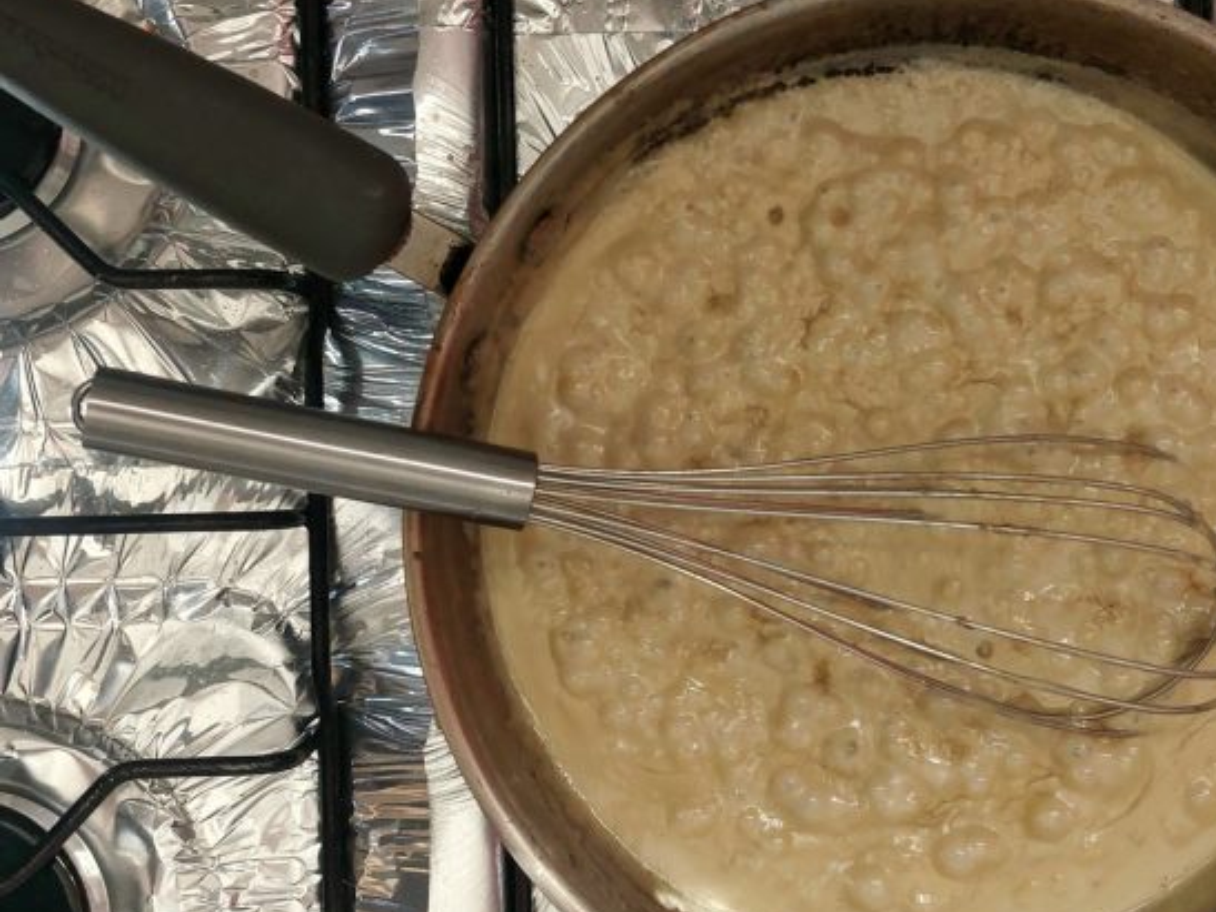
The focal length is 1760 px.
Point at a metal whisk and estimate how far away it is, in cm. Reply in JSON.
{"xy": [794, 494], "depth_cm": 42.7}
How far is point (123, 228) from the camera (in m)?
0.473
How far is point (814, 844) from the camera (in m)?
0.450
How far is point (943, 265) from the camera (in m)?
0.441
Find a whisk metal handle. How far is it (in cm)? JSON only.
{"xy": [305, 450], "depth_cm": 36.5}
